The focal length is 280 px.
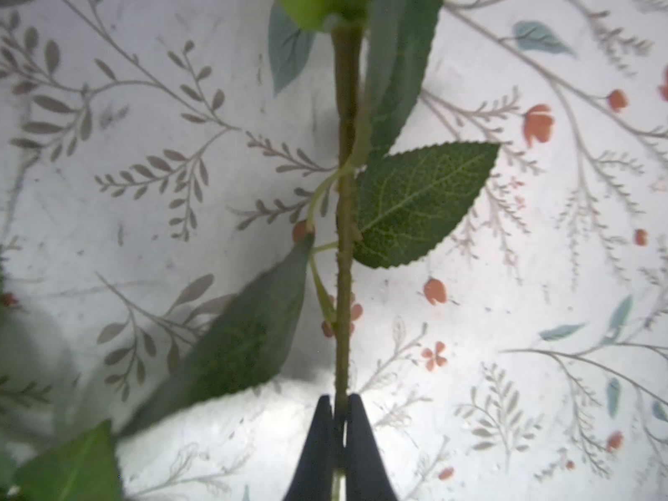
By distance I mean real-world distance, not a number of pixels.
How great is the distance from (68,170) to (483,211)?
13.9 cm

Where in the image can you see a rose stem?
[344,268]

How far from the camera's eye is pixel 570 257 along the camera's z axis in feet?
0.41

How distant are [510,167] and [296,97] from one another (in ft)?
0.28

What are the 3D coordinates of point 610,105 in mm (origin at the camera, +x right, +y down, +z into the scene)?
(117, -58, 118)

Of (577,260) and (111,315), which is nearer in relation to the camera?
(111,315)

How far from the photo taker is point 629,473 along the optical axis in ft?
0.52

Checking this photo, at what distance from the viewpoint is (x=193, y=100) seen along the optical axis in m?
0.09

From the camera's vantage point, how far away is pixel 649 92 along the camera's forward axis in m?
0.12

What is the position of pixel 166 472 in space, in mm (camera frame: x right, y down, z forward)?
(-59, 73, 100)

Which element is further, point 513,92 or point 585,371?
point 585,371

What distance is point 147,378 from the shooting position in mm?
93

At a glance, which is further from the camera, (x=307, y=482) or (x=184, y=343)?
(x=184, y=343)

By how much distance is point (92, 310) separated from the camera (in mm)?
87

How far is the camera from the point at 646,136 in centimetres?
12.4

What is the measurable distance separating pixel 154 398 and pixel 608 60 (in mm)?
211

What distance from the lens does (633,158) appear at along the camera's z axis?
12.5 centimetres

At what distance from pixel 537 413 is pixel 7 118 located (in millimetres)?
222
